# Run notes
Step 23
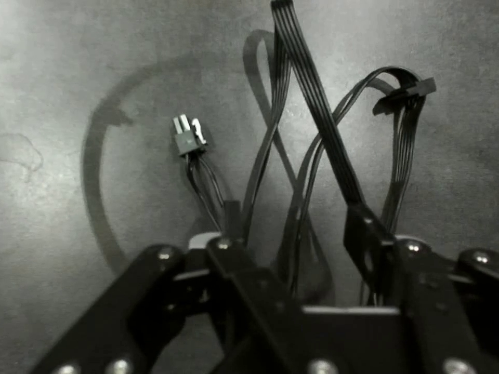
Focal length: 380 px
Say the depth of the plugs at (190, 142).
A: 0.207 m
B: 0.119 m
A
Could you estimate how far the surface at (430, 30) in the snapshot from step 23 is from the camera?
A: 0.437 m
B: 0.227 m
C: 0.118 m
B
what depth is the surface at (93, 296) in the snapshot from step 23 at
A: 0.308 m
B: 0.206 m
B
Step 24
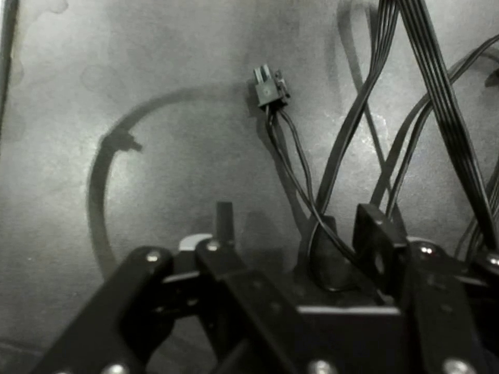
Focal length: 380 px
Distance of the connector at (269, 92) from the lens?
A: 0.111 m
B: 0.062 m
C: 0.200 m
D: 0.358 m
C
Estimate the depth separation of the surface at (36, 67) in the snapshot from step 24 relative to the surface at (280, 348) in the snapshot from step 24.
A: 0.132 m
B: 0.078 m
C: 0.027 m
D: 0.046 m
A
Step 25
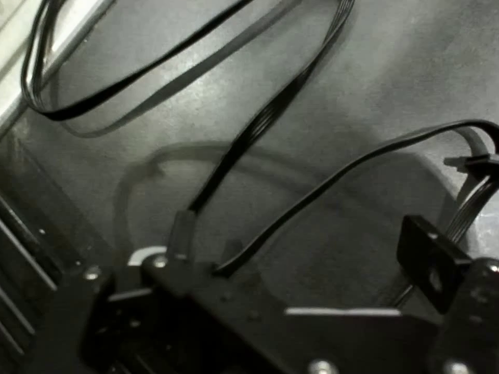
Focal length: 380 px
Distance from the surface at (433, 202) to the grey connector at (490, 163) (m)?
0.030 m.
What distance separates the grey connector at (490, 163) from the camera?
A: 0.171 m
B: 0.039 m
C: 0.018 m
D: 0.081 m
A
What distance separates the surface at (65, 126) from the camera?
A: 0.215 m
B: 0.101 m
A
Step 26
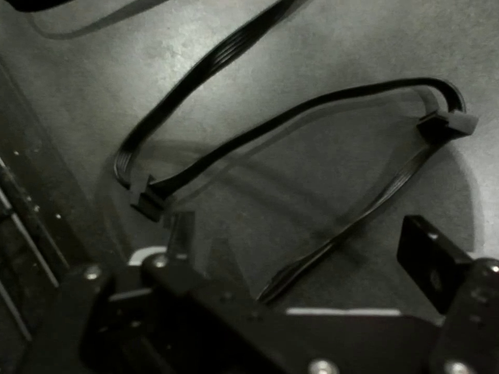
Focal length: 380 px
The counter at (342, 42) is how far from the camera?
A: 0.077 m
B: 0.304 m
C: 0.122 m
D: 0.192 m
D
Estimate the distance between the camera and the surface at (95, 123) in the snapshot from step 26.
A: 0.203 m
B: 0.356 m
A
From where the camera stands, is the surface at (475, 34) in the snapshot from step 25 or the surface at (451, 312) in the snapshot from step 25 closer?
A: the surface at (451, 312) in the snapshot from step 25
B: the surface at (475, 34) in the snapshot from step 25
A
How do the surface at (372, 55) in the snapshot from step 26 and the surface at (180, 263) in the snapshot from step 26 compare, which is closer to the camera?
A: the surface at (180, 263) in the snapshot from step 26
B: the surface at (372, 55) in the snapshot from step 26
A
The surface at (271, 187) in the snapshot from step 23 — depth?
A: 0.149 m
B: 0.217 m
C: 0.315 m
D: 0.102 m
B
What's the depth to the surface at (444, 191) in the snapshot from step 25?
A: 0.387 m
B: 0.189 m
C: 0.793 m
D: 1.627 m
B
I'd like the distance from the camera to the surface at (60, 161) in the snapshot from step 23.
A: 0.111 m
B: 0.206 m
B
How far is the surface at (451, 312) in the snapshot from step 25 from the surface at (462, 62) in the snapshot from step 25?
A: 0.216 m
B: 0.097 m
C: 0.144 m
C
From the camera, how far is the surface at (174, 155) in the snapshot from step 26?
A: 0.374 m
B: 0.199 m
B
